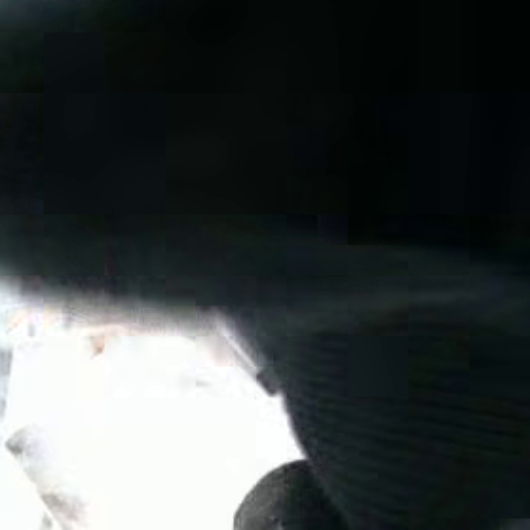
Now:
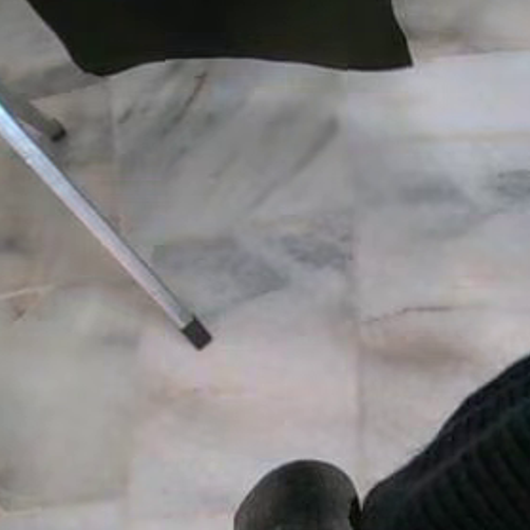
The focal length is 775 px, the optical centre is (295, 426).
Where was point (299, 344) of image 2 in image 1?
hidden
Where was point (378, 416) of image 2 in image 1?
hidden
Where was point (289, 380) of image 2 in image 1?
hidden
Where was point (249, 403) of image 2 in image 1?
hidden
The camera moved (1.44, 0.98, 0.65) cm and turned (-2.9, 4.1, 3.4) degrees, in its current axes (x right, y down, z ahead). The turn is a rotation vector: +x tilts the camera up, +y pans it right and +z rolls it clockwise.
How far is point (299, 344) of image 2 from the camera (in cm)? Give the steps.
Match in image 1: hidden, so can't triangulate
Depth: about 86.6 cm
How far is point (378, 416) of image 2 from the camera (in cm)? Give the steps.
Match in image 1: hidden, so can't triangulate
Depth: about 80.8 cm
